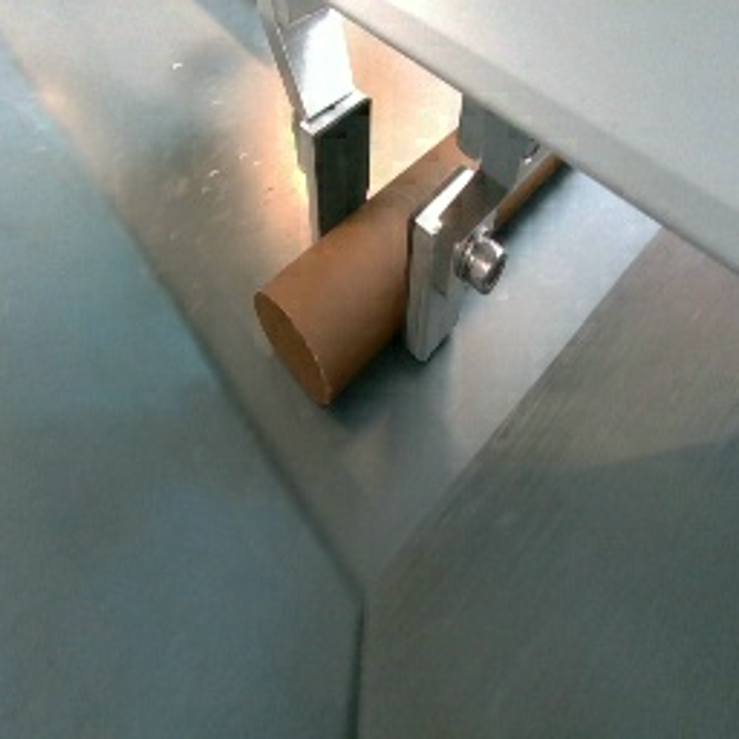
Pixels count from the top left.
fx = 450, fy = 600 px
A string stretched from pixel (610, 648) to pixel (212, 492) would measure 7.6 centimeters.
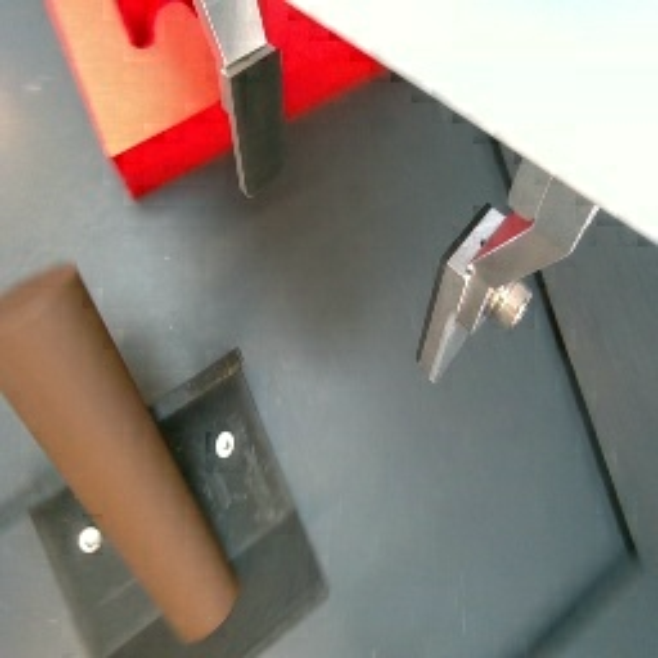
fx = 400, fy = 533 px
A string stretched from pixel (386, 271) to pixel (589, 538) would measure 20.9 centimeters.
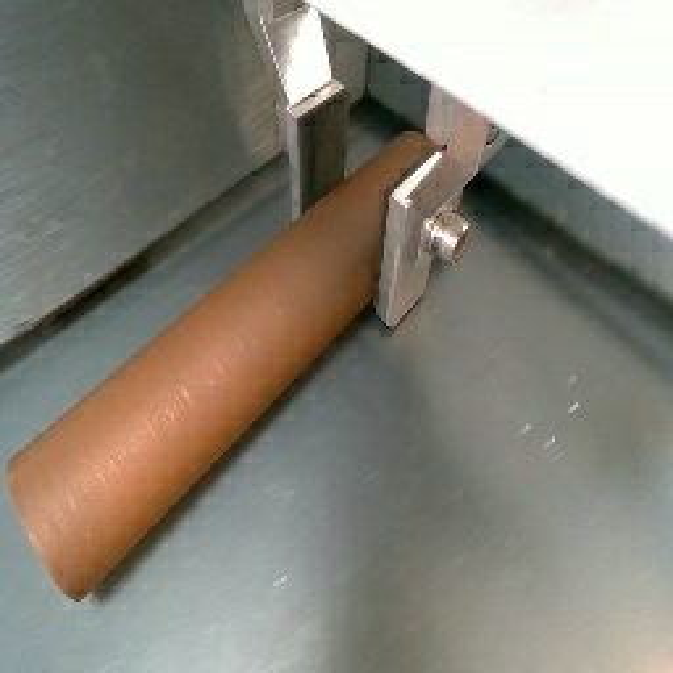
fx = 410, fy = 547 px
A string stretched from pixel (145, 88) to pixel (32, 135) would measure 3.9 centimeters.
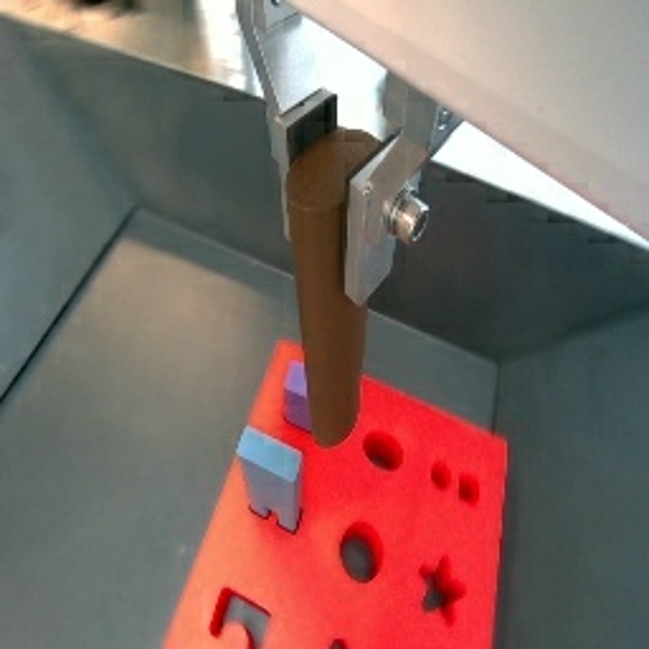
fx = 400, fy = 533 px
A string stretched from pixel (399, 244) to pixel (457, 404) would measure 14.7 centimeters.
